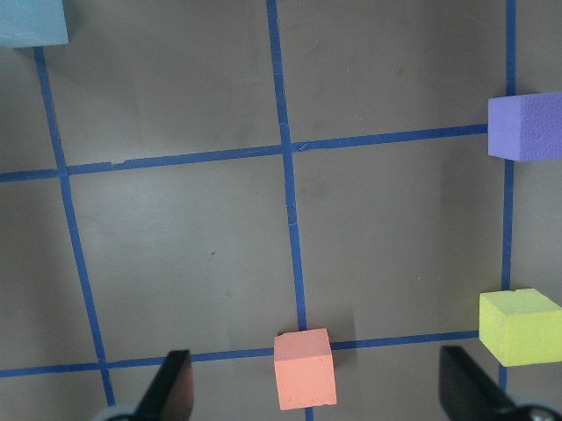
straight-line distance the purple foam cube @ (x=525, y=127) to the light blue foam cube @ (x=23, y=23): 0.45 m
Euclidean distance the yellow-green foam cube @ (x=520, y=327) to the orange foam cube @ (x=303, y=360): 0.22 m
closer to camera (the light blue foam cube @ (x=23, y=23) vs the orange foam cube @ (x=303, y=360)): The light blue foam cube
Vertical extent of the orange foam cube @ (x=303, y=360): 0.06 m
